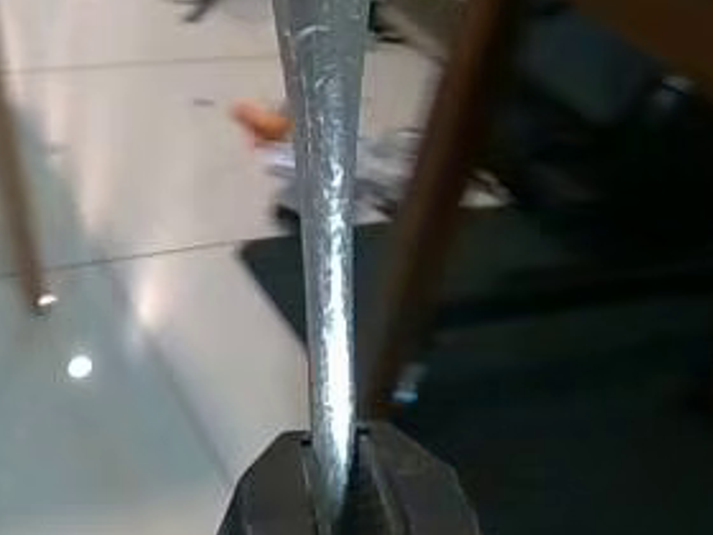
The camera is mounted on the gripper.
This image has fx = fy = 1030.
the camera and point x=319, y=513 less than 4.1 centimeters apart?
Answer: No
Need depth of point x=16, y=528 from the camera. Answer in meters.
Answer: Roughly 0.968 meters
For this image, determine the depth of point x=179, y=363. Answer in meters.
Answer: Roughly 1.227 meters
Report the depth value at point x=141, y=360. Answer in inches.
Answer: Roughly 47.8 inches
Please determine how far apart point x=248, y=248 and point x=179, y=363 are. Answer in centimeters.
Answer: Roughly 27.1 centimeters
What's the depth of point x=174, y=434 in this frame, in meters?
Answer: Roughly 1.125 meters
